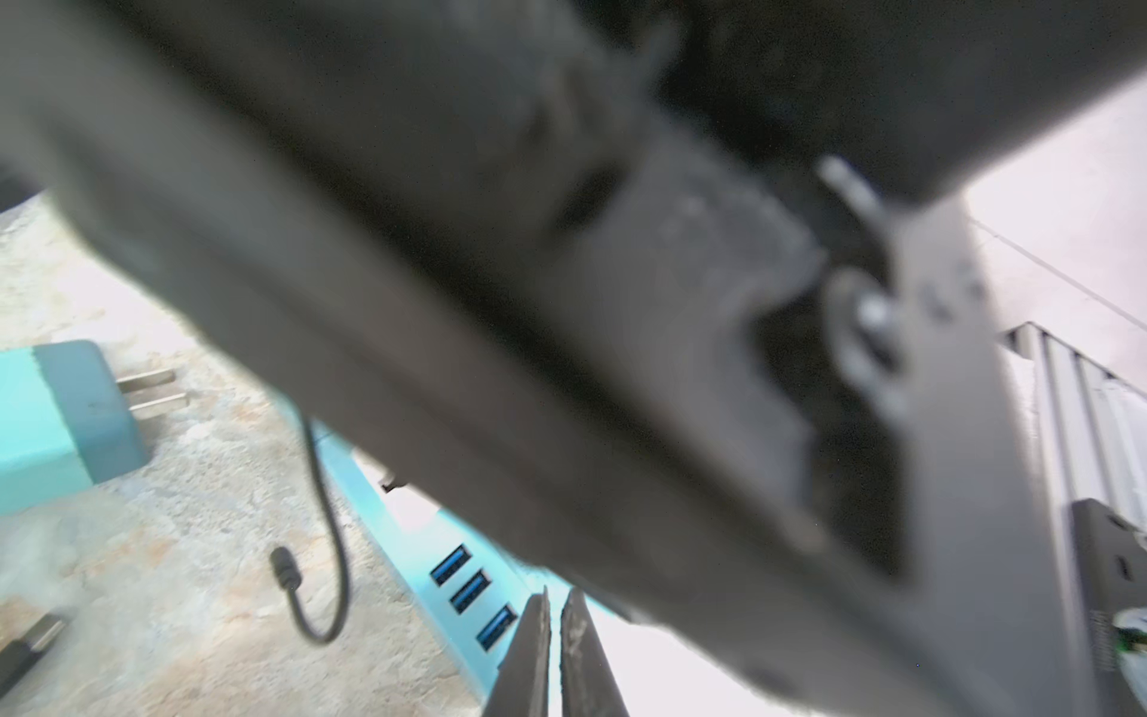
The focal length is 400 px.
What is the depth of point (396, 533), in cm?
13.9
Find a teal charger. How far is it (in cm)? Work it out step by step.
Position in the image: (93, 419)
Edges: (94, 343), (94, 484)
Size in the image = 484 − 343 = 141 px
Physical size ≈ 4.8 cm
Depth = focal length × physical size / size in the image = 400 × 4.8 / 141 = 13.6 cm
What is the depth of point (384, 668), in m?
0.133
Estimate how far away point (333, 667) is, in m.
0.130
